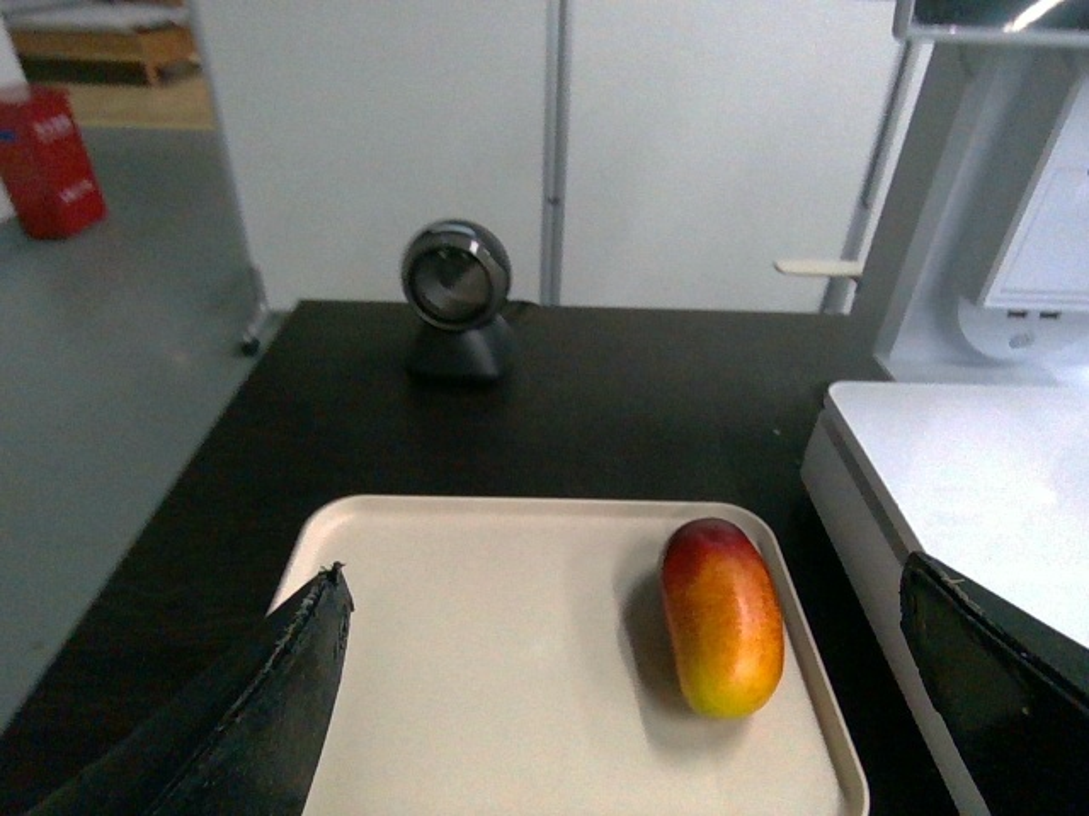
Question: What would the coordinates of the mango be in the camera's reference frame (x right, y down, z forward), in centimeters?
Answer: (8.0, 9.4, 33.2)

